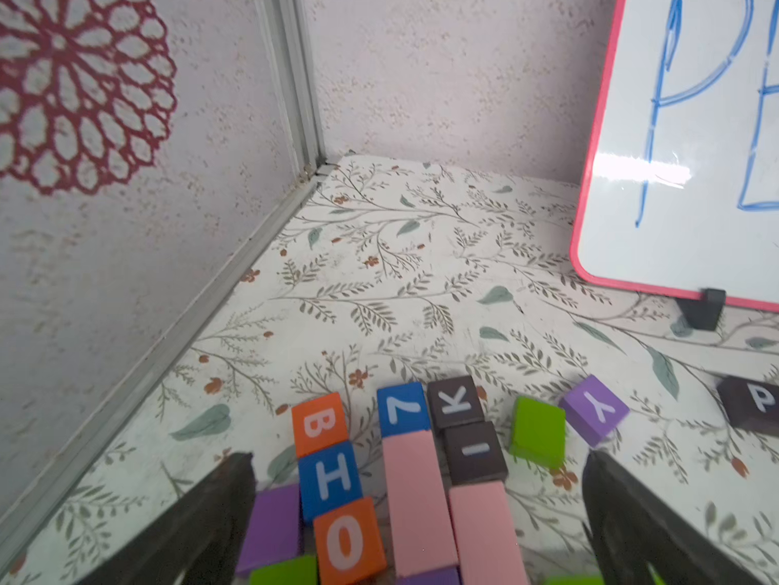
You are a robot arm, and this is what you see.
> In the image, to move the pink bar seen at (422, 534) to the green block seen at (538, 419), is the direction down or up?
up
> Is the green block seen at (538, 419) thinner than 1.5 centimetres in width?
nope
